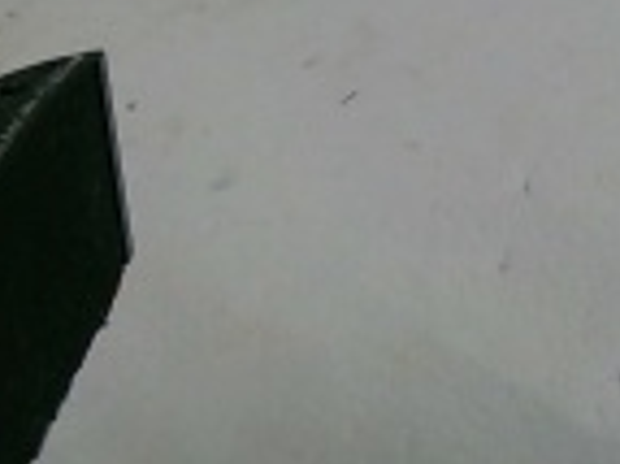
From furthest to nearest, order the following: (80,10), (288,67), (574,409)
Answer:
(80,10), (288,67), (574,409)

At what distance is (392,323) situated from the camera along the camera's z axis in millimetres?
154

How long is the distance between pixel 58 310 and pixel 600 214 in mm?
104

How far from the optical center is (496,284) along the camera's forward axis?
0.157m

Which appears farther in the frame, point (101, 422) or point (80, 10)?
point (80, 10)

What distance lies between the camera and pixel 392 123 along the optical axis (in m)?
0.186

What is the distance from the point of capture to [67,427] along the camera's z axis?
148 millimetres

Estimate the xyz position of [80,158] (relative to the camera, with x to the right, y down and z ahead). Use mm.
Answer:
(-23, -8, 97)

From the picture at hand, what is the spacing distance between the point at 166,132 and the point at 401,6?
0.062 meters

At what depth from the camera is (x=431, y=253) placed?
16.3 cm

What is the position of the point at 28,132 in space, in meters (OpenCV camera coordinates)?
(-0.025, -0.009, 0.086)

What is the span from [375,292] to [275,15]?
84 millimetres

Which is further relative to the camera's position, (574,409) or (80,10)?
(80,10)

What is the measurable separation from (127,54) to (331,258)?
0.250ft

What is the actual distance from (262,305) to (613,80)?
0.287 ft

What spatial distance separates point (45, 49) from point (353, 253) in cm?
9.2

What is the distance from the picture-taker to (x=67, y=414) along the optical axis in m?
0.150

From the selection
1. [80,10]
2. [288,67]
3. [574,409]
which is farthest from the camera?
[80,10]

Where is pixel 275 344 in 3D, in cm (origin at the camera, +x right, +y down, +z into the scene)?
(-0.5, 1.8, 15.4)

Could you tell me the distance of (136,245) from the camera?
6.74 inches

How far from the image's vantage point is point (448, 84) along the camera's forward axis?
193 millimetres

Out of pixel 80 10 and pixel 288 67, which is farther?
pixel 80 10

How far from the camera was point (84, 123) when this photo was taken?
99 millimetres
